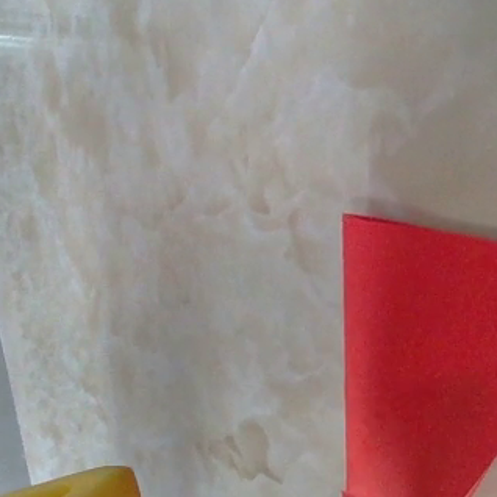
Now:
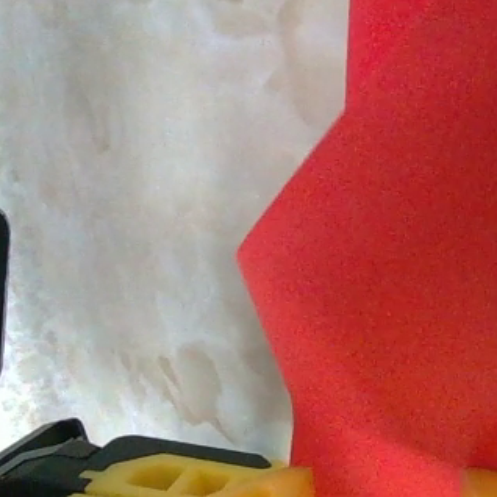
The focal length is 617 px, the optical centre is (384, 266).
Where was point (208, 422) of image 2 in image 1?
[261, 473]
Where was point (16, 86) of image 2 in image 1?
[118, 268]
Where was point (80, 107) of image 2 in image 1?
[169, 277]
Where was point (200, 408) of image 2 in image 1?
[255, 465]
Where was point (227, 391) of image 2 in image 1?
[273, 445]
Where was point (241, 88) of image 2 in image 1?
[271, 256]
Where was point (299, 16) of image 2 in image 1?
[298, 219]
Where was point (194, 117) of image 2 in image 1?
[245, 275]
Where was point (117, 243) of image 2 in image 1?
[195, 362]
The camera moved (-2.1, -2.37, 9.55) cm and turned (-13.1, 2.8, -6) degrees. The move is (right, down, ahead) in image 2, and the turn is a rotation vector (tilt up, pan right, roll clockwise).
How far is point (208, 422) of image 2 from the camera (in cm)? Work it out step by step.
Same point in image 1: (261, 473)
Lens distortion: small
With the camera's turn undone = (261, 473) rotated by (13.1, -2.8, 6) degrees = (223, 312)
Shift in y = 312 - 422 = -110 px
Pixels from centre = 312 - 266 = 46 px
Depth = (focal length * move down - pixels from centre * move ahead) / shift = (617 * (-2.37) - 46 * 9.55) / (-110) = (-1462.29 - 439.3) / (-110) = -1901.59 / (-110) = 17.3 cm
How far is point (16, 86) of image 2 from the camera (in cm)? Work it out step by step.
Same point in image 1: (118, 268)
Lens distortion: too large to triangulate
Depth by eye ~ 23.7 cm
